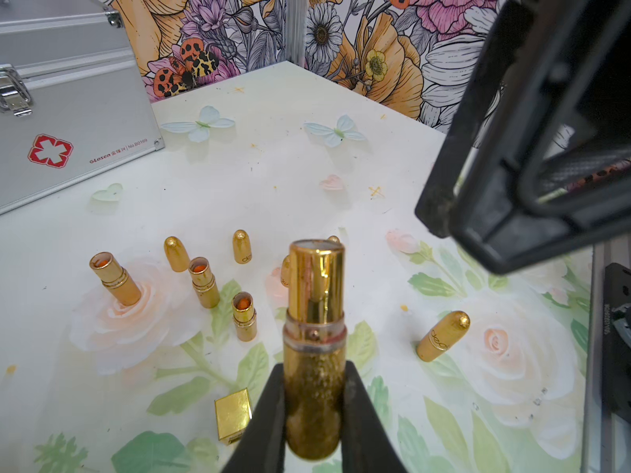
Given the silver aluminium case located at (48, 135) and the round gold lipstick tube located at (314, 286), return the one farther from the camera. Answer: the silver aluminium case
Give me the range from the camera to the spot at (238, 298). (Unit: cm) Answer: 21.8 cm
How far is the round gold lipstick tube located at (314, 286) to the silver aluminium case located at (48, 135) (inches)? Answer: 15.6 in
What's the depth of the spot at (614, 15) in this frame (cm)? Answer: 4.6 cm
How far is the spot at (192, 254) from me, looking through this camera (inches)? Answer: 12.1 in
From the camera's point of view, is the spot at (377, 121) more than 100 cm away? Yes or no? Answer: no
